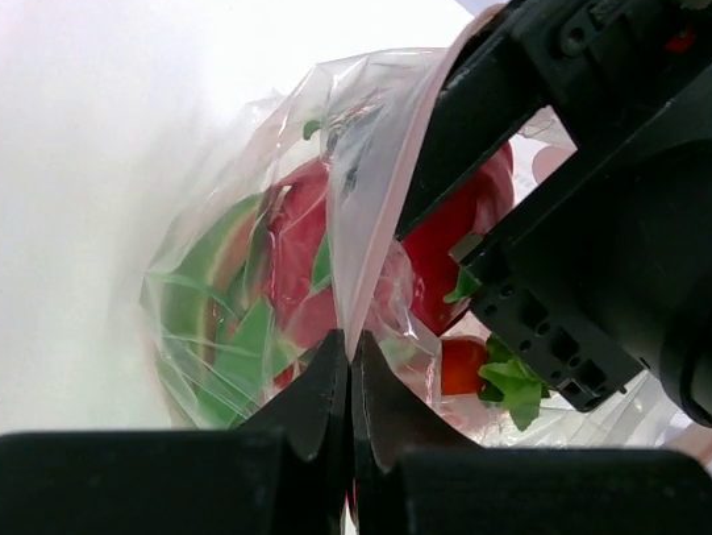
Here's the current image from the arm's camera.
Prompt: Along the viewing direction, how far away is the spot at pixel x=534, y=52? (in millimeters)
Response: Roughly 124 mm

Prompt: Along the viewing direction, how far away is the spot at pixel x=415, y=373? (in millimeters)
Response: Roughly 177 mm

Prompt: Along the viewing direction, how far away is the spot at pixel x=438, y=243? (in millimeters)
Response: Roughly 176 mm

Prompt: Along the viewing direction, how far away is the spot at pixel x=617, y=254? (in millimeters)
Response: Roughly 121 mm

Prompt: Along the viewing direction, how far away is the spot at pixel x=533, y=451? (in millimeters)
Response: Roughly 34 mm

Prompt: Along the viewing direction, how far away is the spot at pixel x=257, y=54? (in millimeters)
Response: Roughly 392 mm

